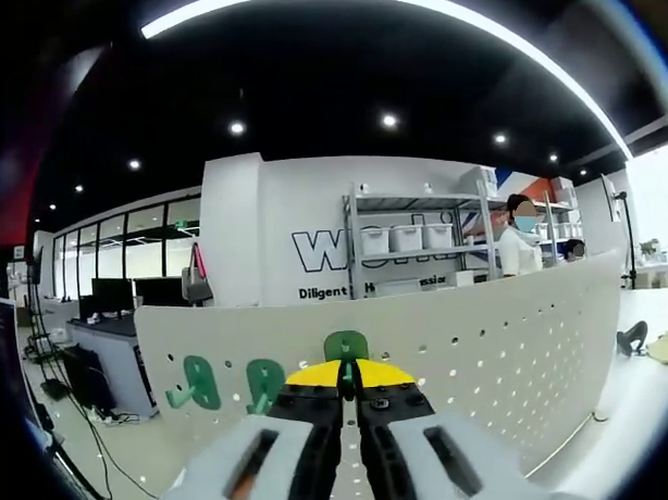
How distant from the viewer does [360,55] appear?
62.07 inches

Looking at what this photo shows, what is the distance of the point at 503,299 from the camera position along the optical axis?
0.14m

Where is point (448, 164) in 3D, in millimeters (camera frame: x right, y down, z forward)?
(1628, -1231, 2833)

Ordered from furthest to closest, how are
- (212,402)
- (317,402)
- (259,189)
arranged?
(259,189), (212,402), (317,402)

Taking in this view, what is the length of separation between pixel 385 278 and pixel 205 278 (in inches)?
79.27

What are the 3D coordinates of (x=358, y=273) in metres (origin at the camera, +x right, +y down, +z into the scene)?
(0.214, 0.205, 2.004)

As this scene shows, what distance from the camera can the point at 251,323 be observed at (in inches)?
5.13

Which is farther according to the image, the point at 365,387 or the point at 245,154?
the point at 245,154

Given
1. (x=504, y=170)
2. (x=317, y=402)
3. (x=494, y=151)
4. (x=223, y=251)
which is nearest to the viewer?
(x=317, y=402)

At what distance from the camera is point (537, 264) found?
100.6cm

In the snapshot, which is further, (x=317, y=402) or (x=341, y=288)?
(x=341, y=288)

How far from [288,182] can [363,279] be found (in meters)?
1.46

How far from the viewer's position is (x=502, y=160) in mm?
2874

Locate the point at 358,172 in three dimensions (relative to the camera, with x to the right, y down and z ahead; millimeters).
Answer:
(297, -964, 2724)

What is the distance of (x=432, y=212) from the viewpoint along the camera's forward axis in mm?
2712

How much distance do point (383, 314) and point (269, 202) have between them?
267.0 cm

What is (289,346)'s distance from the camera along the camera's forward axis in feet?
0.43

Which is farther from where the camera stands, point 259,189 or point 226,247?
point 259,189

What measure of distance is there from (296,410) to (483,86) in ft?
9.71

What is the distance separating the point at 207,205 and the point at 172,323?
259.5 centimetres

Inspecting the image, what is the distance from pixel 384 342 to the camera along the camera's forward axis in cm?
13.3

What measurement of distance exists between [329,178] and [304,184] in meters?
0.31

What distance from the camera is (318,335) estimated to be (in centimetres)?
13.2
